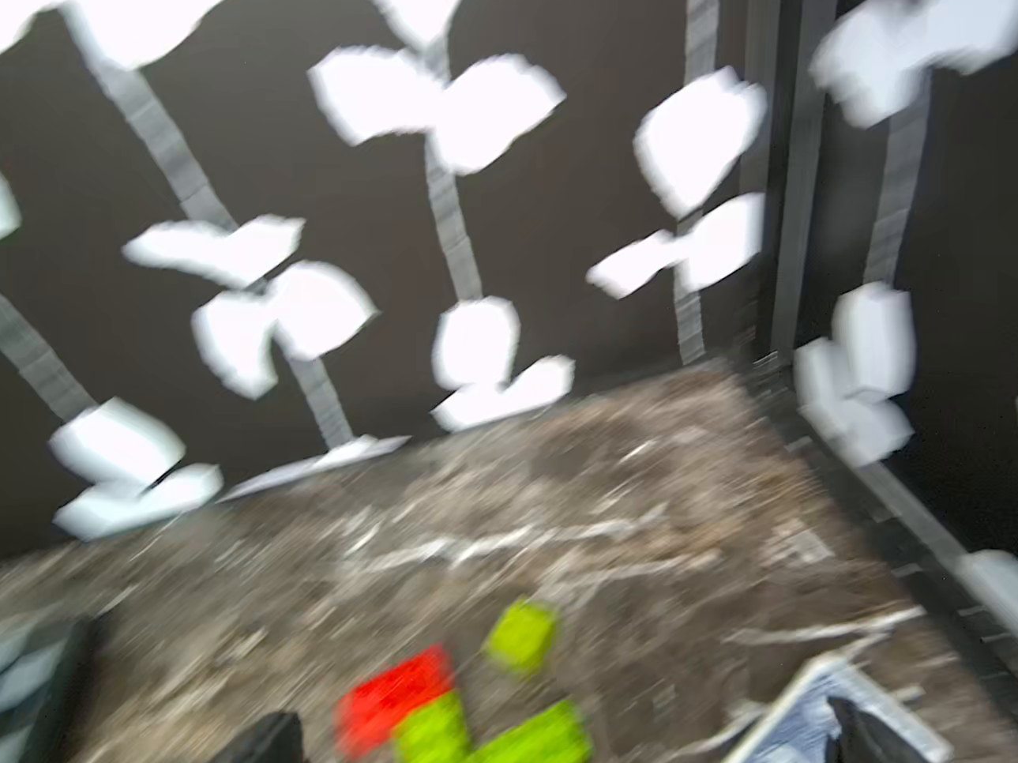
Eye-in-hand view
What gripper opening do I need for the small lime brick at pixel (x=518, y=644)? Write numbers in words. Thirty-seven millimetres
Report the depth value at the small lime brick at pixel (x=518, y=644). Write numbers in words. Three hundred forty-four millimetres
